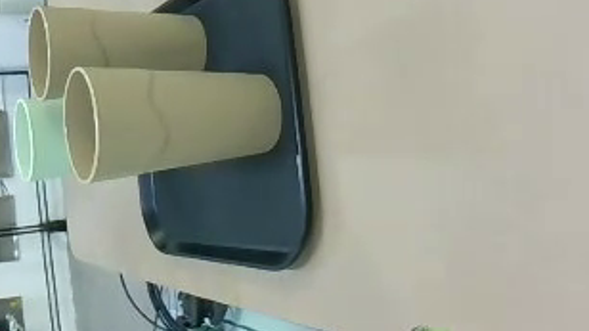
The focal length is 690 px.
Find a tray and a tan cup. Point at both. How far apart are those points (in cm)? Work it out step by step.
Tray: pixel (236, 211), depth ~ 62.2 cm
Tan cup: pixel (71, 39), depth ~ 58.3 cm
Difference across the image ~ 20.7 cm
Depth difference = 62.2 - 58.3 = 3.9 cm
Total distance = sqrt(difference across the image**2 + depth difference**2) = sqrt(20.7**2 + 3.9**2) = 21.1 cm
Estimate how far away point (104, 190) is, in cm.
97.6
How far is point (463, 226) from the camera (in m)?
0.383
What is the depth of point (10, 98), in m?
4.314
